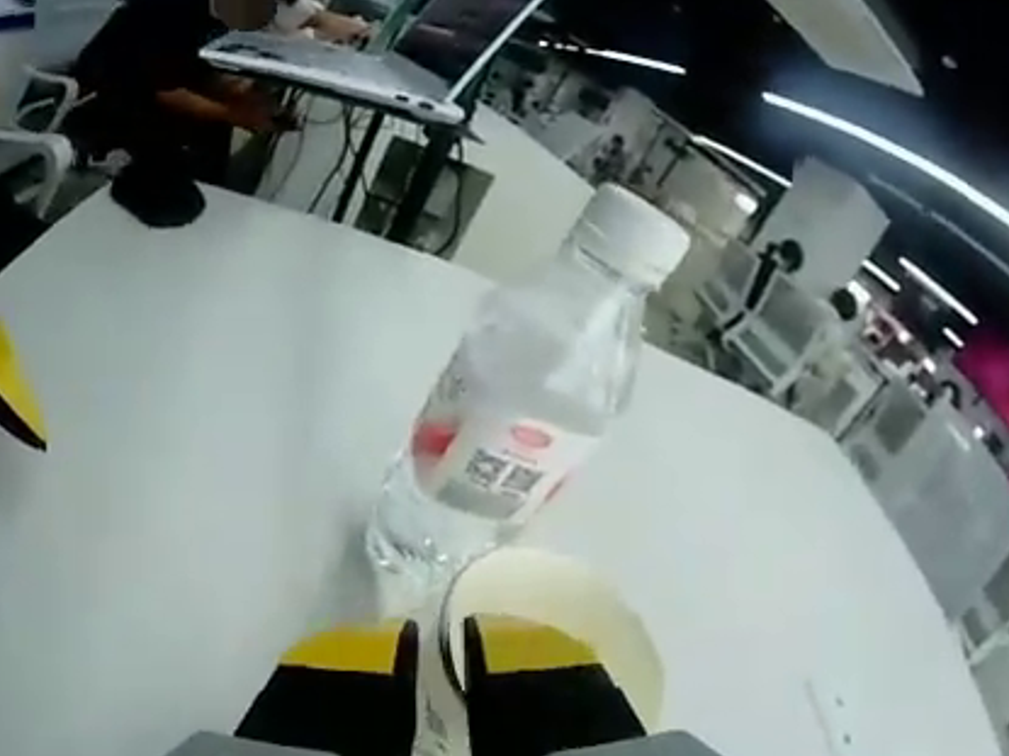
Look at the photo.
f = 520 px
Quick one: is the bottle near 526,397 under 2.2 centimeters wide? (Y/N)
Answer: N
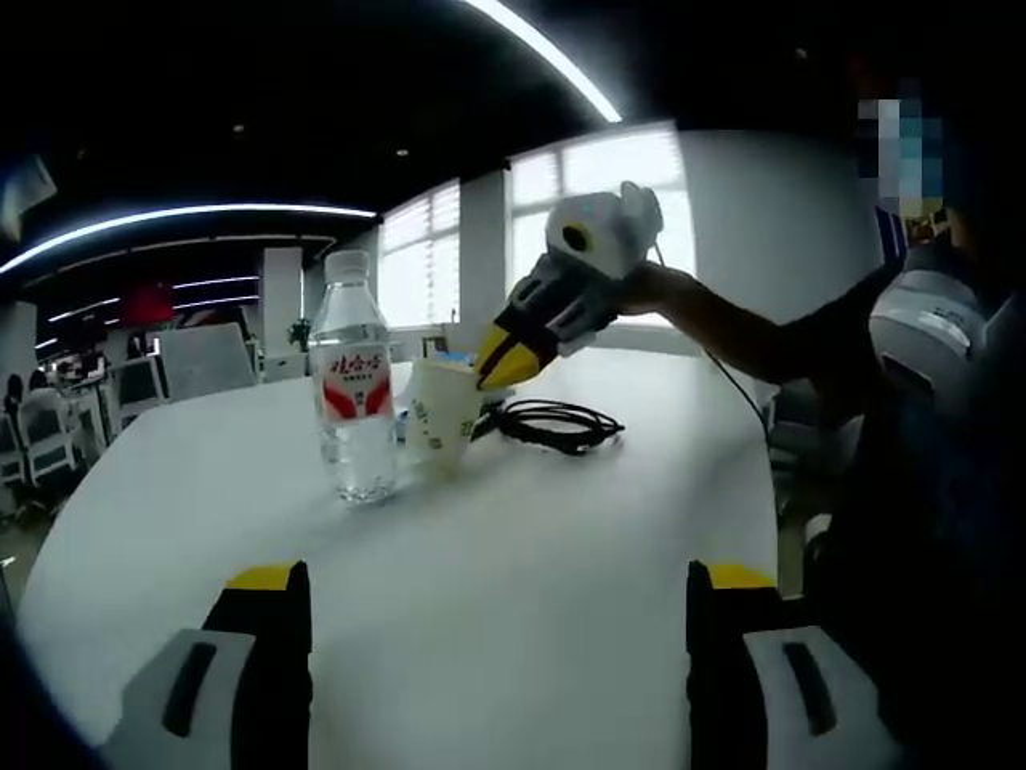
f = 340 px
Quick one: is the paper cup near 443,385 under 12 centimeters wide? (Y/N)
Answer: Y
